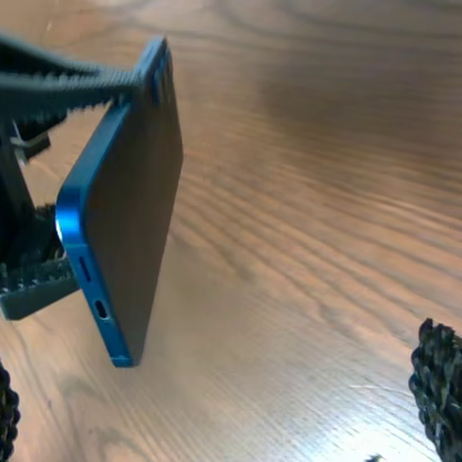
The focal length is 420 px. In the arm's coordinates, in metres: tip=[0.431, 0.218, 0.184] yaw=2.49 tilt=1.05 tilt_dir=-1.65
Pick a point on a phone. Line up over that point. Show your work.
Phone: pixel (116, 198)
Going straight down, the gripper lands at: (441, 392)
Offset right in the image ≈ -0.030 m
Offset up in the image ≈ 0.055 m
Image right, in the arm's axes = (cos(yaw), sin(yaw)) = (cos(2.49), sin(2.49)) = (-0.795, 0.606)
Image up, in the arm's axes = (-sin(yaw), cos(yaw)) = (-0.606, -0.795)
Move = offset right × image right + offset up × image up = -0.030 × (-0.795, 0.606) + 0.055 × (-0.606, -0.795) = (-0.009, -0.062) m
New position = tip + move = (0.431, 0.218) + (-0.009, -0.062) = (0.422, 0.156) m
Length of the move = √((-0.009)² + (-0.062)²) = 0.063 m
Lined up before the move (within 0.02 m)? 0.063 ≥ 0.02, so no
